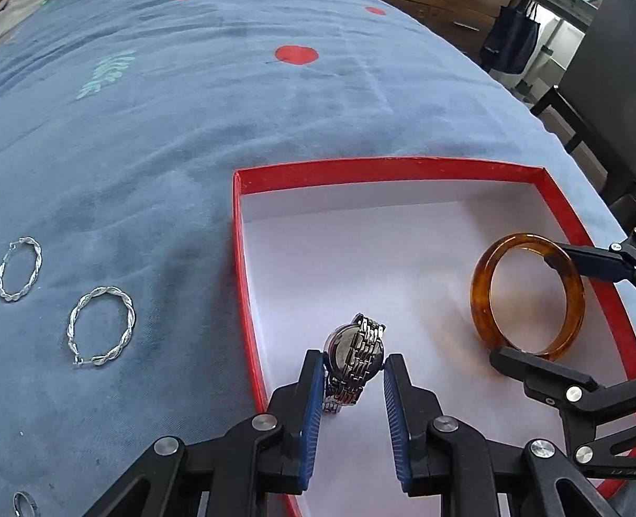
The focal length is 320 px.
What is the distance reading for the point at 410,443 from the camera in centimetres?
6.7

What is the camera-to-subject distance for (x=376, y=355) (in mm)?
112

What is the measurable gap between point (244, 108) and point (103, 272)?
0.487ft

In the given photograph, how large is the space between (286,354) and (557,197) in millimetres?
196

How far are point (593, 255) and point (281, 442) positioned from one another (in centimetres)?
18.3

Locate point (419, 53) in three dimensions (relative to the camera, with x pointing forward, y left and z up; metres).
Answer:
(0.333, -0.119, 0.261)

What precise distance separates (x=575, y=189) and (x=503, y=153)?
10.2 cm

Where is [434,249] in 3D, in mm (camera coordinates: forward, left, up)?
(172, -65, 6)

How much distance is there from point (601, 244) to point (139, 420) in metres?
0.345

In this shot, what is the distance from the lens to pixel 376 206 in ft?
0.592

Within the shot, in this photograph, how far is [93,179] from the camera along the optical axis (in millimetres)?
165

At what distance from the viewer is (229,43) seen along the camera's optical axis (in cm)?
28.2

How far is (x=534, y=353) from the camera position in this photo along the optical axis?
0.144 m

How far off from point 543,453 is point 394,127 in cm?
22.1

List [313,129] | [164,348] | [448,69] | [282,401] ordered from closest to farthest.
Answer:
[282,401] → [164,348] → [313,129] → [448,69]

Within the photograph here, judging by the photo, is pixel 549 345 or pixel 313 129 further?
pixel 313 129

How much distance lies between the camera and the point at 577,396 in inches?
3.49

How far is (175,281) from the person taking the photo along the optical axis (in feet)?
0.460

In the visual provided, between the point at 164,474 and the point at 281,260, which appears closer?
the point at 164,474

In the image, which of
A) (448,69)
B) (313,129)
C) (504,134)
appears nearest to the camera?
(313,129)

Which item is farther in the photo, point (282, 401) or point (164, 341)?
point (164, 341)

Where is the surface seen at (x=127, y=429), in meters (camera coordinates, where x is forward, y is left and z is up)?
(0.102, 0.081, -0.067)

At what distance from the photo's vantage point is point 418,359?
13.9 centimetres
